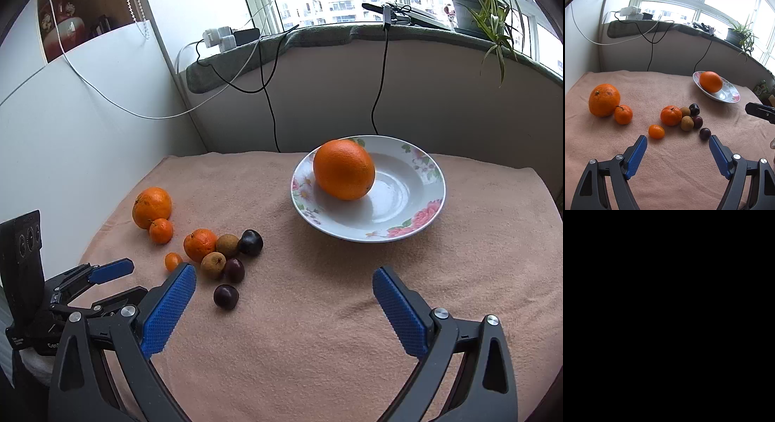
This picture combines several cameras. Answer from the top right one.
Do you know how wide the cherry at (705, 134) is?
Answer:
2.3 centimeters.
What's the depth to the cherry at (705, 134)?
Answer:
18.3 centimeters.
